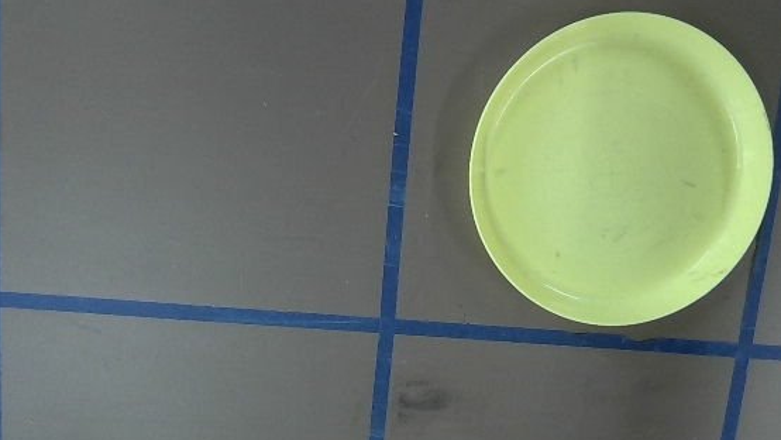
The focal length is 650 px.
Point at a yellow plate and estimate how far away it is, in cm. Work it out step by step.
Location: (622, 161)
Edge pixels: (620, 13), (620, 323)
Apparent size = 323 - 13 = 310 px
True size: about 18.4 cm
Depth = focal length * true size / apparent size = 650 * 18.4 / 310 = 38.6 cm
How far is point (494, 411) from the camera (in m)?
0.427
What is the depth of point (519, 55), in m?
0.389
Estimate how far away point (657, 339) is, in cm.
42.4
